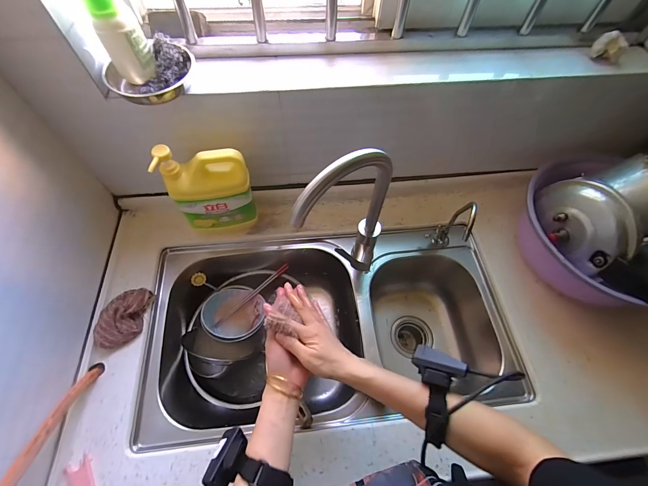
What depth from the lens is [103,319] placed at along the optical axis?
1.866 ft

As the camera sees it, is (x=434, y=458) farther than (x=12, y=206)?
Yes

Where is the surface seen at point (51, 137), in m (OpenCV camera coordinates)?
(-0.464, -0.180, 0.527)

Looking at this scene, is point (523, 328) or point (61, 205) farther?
point (523, 328)

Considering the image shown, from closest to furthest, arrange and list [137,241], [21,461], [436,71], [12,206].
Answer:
[21,461] → [12,206] → [436,71] → [137,241]

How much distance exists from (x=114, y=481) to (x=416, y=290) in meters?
0.73

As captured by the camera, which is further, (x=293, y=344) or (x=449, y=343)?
(x=449, y=343)

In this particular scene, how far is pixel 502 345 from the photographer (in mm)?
638

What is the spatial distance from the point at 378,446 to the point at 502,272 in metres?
0.44

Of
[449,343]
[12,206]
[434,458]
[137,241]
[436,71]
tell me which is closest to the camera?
[12,206]

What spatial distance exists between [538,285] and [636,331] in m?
0.19

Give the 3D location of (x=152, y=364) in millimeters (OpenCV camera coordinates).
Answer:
(-328, 232, 591)

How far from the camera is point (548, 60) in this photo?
1.996ft

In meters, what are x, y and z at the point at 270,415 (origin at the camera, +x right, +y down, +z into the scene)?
(-0.070, 0.226, 0.406)

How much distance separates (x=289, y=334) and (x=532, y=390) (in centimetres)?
48.7

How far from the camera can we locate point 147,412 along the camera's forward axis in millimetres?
551

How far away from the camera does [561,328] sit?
62.8cm

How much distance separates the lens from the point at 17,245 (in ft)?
1.51

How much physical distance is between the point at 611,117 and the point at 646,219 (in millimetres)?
501

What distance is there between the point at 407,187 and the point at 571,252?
35.6 centimetres

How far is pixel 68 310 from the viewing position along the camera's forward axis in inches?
21.51

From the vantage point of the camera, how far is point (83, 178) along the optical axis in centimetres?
60.1

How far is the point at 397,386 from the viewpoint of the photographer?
16.00 inches
